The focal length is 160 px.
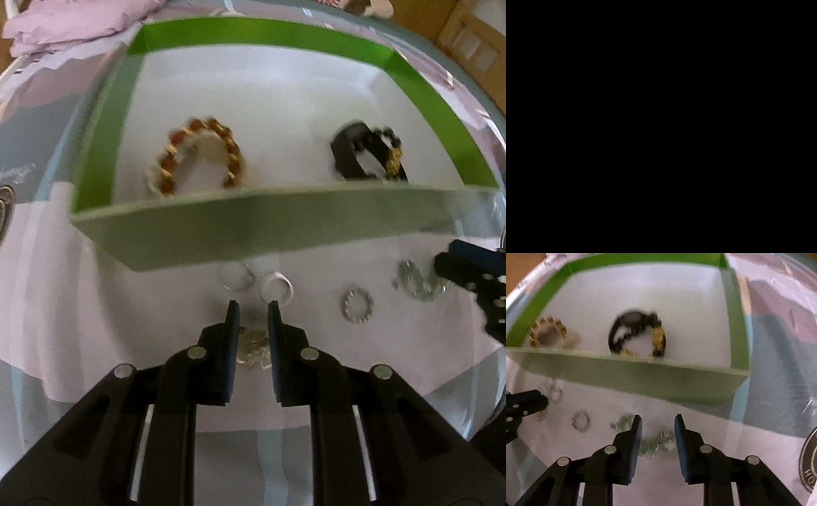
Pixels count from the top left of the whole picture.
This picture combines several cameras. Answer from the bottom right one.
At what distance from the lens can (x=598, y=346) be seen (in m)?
0.191

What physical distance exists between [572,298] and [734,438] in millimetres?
350

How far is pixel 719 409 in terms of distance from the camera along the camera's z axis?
0.147 metres

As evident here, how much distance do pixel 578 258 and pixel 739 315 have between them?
287 mm

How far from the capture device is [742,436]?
0.439ft

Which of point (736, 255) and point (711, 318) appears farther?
point (736, 255)

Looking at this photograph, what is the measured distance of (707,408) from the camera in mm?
149

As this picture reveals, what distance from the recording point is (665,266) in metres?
0.206

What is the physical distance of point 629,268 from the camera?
217 mm

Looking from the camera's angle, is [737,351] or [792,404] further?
[792,404]

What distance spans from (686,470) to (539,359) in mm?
156

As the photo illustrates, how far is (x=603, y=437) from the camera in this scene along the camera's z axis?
0.145m

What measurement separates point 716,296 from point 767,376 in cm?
14.2

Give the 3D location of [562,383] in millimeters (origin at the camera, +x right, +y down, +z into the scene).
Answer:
(-126, 4, 175)

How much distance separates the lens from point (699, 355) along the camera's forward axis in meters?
0.172

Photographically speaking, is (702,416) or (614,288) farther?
(614,288)

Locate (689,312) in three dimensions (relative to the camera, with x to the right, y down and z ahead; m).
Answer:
(0.038, -0.092, 0.201)
